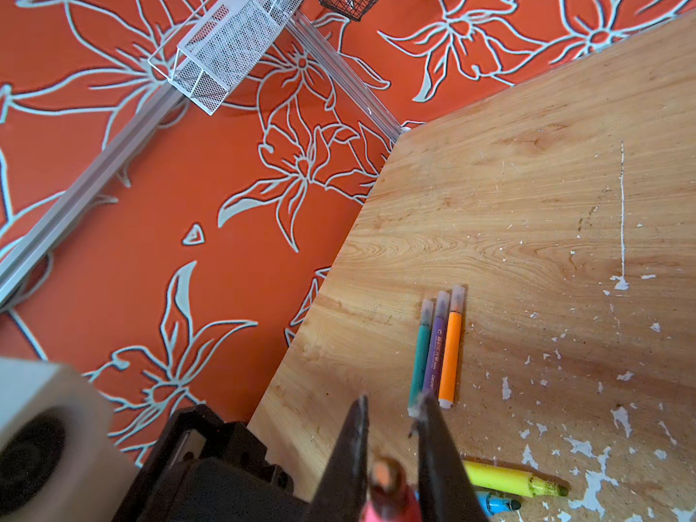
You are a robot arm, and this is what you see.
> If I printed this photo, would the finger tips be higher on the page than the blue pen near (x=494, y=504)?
Yes
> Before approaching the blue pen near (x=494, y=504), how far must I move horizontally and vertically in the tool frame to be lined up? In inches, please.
3.3 in to the right; 8.6 in down
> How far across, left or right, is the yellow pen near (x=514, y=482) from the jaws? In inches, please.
3.9 in to the right
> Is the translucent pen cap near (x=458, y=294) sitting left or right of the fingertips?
Right
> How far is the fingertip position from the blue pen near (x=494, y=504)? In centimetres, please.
24.7 cm
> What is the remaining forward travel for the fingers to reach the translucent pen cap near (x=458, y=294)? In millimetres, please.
273 mm
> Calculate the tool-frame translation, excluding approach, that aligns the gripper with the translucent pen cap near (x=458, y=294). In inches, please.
3.4 in to the right; 6.7 in down
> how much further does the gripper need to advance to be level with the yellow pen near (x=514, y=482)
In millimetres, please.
86 mm
